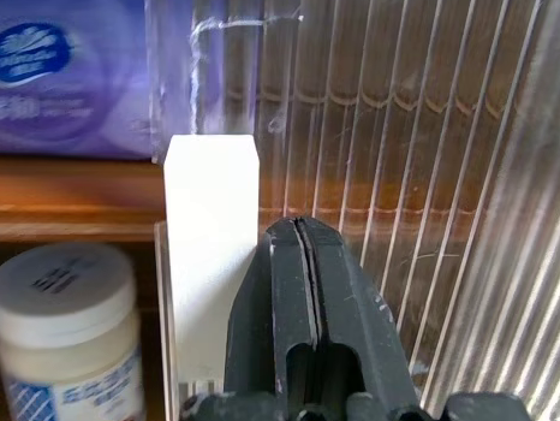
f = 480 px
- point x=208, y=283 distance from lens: 9.6 cm
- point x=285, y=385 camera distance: 6.3 cm
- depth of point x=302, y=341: 6.7 cm
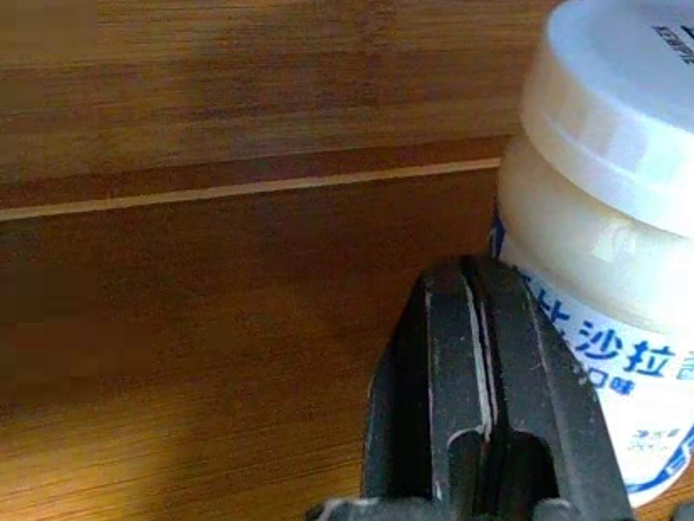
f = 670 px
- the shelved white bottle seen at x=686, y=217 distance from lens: 7.7 cm
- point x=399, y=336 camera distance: 8.6 cm
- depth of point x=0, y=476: 15.2 cm
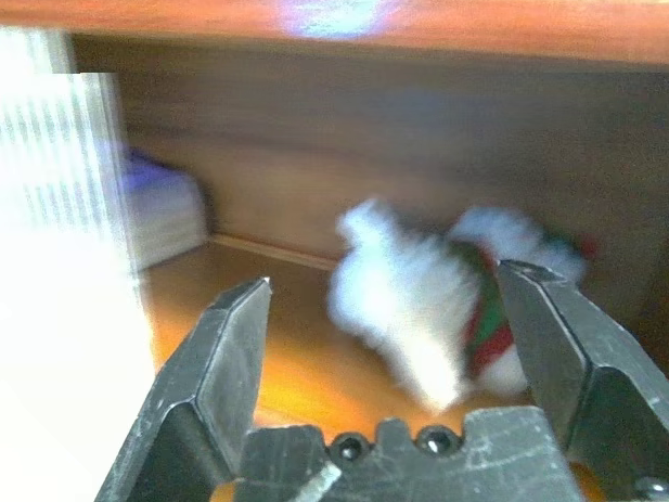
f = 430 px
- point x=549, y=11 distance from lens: 10.3 cm
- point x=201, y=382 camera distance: 7.6 cm
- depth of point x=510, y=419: 6.9 cm
